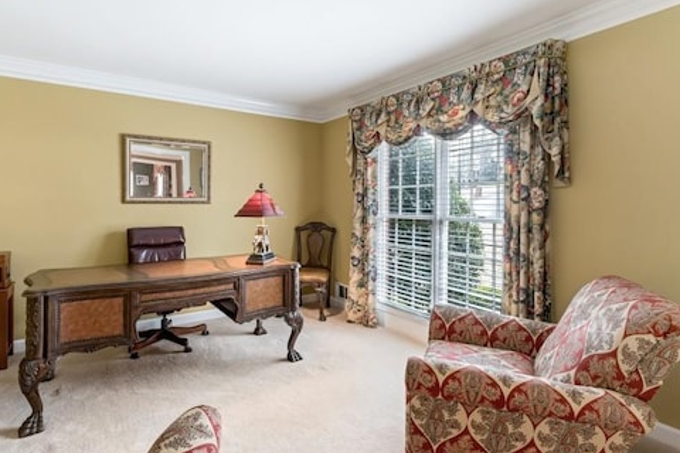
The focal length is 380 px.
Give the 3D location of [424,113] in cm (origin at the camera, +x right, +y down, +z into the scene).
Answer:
(73, -98, 322)

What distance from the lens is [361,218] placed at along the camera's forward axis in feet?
13.3

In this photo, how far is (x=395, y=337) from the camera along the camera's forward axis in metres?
3.65

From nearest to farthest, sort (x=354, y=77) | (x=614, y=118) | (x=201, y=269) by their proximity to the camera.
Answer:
(x=614, y=118) → (x=201, y=269) → (x=354, y=77)

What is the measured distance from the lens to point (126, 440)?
2146 millimetres

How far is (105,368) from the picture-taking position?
3.02m

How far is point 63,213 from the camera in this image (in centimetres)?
348

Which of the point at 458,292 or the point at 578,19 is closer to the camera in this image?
the point at 578,19

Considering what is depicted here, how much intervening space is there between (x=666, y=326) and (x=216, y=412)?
1.48 metres

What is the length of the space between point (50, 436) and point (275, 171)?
3058mm

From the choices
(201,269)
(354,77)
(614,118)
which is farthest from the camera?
(354,77)

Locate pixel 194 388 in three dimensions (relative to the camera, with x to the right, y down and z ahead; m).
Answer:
(-0.98, 1.10, 2.70)

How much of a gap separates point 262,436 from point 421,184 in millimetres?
2408

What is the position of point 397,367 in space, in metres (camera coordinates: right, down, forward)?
(0.45, 1.09, 3.01)

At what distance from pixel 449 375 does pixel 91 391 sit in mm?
2432

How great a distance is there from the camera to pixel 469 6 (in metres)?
2.22

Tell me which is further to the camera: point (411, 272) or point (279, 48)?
point (411, 272)

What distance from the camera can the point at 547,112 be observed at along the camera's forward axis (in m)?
2.36

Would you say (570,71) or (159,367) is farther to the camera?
(159,367)

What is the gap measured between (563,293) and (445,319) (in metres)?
0.84

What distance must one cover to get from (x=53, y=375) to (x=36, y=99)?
7.43 feet

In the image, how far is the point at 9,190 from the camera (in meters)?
3.27

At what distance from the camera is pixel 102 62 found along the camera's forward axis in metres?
3.26
